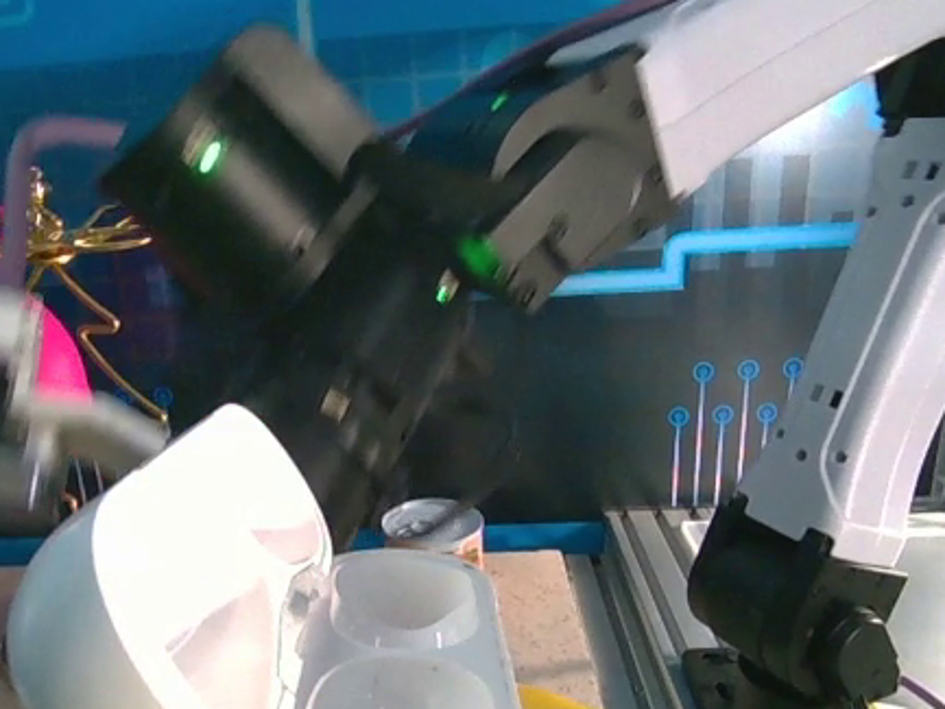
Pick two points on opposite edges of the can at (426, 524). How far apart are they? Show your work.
True size ≈ 7.7 cm
Opposite edges: (386, 514), (483, 538)
Size in the image = √((483 - 386)² + (538 - 514)²) = 100 px
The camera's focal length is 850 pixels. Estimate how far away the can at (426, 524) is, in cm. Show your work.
Depth = focal length × true size / size in the image = 850 × 7.7 / 100 = 65.5 cm
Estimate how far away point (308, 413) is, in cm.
24.5
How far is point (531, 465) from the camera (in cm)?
75.1
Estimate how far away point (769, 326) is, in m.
0.69
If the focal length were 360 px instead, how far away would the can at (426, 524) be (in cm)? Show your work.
Depth = focal length × true size / size in the image = 360 × 7.7 / 100 = 27.7 cm
